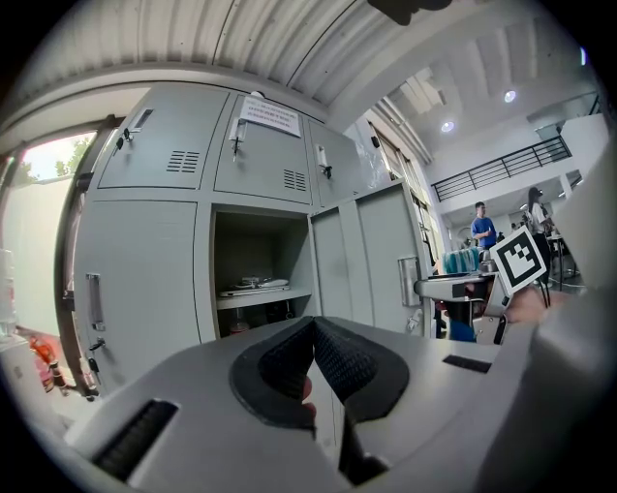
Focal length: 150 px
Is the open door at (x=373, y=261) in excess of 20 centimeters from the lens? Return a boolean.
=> true
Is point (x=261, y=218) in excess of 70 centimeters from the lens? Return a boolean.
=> false
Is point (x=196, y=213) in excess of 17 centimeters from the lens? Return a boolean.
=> true
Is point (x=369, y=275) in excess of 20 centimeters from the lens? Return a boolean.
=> true
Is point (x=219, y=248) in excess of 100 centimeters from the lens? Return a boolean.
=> false
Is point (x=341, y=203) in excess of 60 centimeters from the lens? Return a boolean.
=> false
